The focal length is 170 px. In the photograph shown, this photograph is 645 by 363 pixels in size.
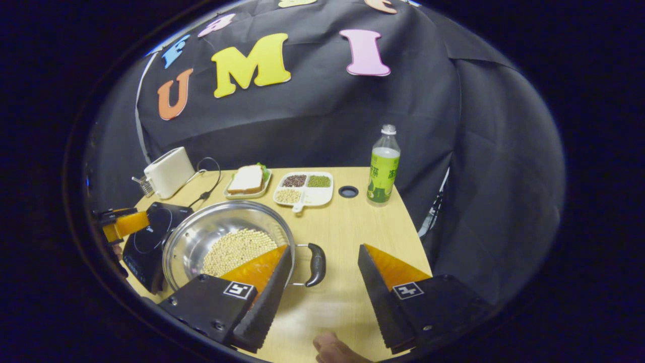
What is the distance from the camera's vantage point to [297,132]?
24.38 inches

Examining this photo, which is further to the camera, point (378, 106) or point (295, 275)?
point (378, 106)

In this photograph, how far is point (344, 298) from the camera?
19.7 cm

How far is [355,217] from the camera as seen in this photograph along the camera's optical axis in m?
0.359

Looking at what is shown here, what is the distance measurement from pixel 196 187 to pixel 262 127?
39.7 cm

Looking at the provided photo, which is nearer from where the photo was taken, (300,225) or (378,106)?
(300,225)

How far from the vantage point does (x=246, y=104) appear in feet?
1.779

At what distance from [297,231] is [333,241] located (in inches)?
3.25

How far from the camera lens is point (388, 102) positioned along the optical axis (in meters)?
0.522

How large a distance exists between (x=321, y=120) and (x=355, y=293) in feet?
2.039

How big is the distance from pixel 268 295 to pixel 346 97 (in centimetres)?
65.4

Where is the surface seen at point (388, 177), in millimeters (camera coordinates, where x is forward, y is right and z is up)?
(324, 137, 18)

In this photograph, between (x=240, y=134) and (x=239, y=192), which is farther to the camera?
(x=240, y=134)

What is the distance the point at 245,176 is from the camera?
1.605 ft

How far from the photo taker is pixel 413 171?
2.180 ft

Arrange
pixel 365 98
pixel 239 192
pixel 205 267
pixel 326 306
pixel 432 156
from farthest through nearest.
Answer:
pixel 432 156 > pixel 365 98 > pixel 239 192 > pixel 205 267 > pixel 326 306

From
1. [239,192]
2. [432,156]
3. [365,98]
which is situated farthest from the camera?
[432,156]

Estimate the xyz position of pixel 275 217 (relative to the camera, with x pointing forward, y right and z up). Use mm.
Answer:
(278, -86, -64)

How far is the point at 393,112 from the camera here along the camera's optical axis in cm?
54.5

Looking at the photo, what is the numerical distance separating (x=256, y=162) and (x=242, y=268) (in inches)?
26.92

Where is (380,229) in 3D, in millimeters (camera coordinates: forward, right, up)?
(319, 120, -105)

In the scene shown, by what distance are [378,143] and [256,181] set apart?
1.190 ft

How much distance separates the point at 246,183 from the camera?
17.85 inches
